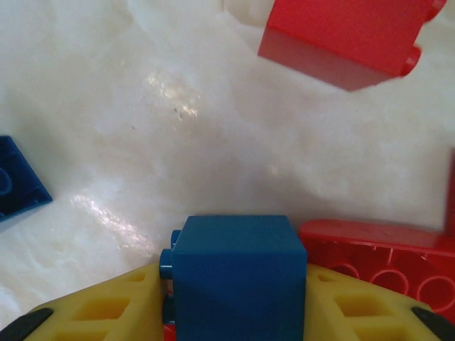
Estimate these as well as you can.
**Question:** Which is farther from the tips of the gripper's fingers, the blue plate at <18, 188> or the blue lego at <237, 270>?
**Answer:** blue plate

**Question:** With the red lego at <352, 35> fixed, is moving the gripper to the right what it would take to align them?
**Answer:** yes

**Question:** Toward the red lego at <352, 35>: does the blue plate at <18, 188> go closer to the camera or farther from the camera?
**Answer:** closer

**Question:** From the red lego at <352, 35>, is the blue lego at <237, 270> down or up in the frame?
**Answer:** down

